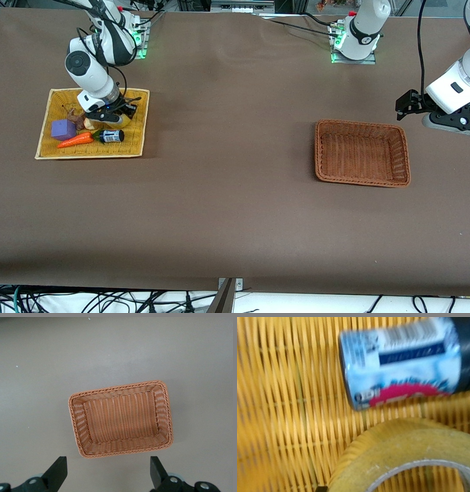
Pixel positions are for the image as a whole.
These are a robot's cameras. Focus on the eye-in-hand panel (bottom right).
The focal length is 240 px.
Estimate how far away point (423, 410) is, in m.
0.172
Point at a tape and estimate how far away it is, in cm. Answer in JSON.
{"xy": [431, 476], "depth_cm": 18.3}
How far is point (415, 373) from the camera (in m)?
0.125
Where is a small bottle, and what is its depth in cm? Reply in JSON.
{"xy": [413, 358], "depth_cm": 12.3}
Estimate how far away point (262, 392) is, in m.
0.170
